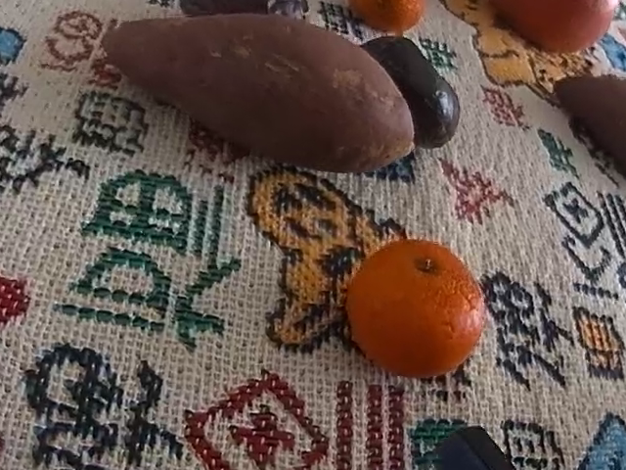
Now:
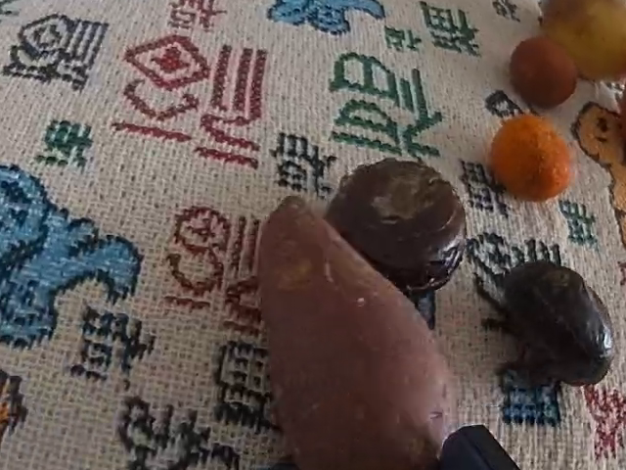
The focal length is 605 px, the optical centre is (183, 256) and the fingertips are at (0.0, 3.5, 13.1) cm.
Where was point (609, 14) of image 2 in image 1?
out of view
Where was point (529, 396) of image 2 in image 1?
[380, 158]
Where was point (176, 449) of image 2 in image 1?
[34, 160]
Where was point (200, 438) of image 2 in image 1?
[56, 153]
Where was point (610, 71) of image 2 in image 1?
out of view
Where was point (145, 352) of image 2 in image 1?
[17, 96]
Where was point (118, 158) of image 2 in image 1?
out of view
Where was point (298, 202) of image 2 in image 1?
[163, 11]
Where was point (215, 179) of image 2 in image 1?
out of view
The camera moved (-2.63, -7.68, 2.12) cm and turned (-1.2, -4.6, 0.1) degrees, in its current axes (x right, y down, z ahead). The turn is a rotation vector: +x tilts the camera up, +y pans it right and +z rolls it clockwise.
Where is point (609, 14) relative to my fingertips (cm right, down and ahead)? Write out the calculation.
Same point in image 1: out of view, so can't triangulate
Depth by eye ≈ 21.2 cm
Right of the camera ≈ 19.8 cm
Down from the camera ≈ -11.2 cm
Offset = (right, down, depth) - fingertips = (19.8, -11.2, 21.2) - (0.0, 3.5, 13.1) = (19.8, -14.7, 8.1) cm
Between the fingers? no
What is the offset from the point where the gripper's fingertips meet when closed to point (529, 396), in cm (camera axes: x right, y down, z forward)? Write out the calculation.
Same point in image 1: (380, 158)
Lens distortion: too large to triangulate
Depth by eye ≈ 15.6 cm
Right of the camera ≈ 10.4 cm
Down from the camera ≈ 4.2 cm
Offset = (right, down, depth) - fingertips = (10.4, 4.2, 15.6) - (0.0, 3.5, 13.1) = (10.4, 0.7, 2.5) cm
Between the fingers? no
